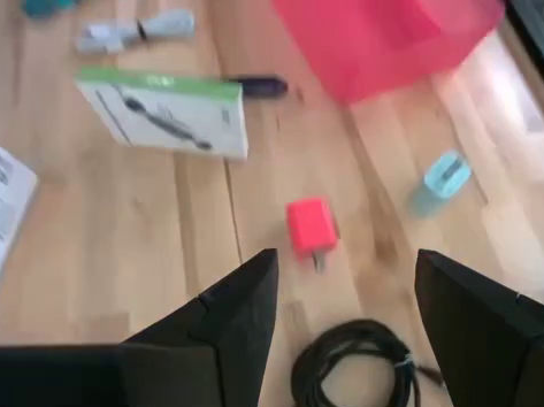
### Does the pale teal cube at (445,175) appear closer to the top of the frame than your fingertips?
Yes.

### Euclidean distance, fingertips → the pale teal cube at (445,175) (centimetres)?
Around 22.3 cm to the pale teal cube at (445,175).

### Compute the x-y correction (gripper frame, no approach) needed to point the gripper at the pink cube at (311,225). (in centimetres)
Aligning the claw with the pink cube at (311,225) in the end effector's frame takes 1.7 cm to the left and 5.8 cm down.

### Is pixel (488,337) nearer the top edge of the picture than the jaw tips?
No.

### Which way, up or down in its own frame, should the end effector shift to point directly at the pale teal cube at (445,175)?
In the gripper frame, pointing straight at the pale teal cube at (445,175) requires the gripper to move down.

